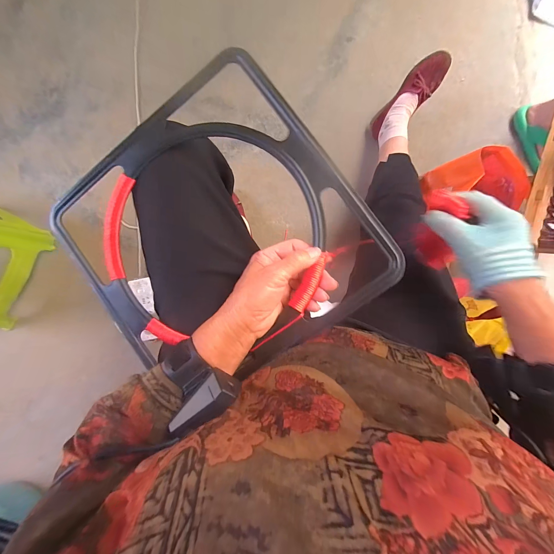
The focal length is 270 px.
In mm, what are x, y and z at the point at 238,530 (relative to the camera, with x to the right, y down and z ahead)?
(-21, 134, 140)

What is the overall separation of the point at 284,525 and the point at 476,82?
124.1cm

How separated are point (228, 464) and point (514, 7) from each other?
149.8 centimetres

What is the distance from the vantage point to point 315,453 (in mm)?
170

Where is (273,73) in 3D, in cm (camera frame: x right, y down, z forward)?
(-1.3, -68.3, 89.1)

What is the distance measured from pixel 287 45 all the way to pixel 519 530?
1.20 meters

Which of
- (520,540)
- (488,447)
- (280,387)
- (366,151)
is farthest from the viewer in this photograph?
(366,151)

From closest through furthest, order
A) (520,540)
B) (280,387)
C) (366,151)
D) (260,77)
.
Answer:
(520,540), (280,387), (260,77), (366,151)

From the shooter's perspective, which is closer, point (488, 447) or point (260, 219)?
point (488, 447)

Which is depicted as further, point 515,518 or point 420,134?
point 420,134

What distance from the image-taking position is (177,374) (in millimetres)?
269

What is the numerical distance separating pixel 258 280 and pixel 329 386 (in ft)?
0.39

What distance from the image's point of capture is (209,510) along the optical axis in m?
0.15

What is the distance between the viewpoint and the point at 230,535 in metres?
0.14

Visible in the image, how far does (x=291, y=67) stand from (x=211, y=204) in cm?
82.3

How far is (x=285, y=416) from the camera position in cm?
19.9

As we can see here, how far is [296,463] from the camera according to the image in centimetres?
16.5

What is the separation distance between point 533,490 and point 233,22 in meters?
1.25

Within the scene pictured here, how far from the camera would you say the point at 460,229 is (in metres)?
0.30

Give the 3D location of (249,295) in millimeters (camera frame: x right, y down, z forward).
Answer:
(-28, 18, 267)

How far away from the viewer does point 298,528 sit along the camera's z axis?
137mm

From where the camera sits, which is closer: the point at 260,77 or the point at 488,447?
the point at 488,447

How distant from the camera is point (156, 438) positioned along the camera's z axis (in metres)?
0.26
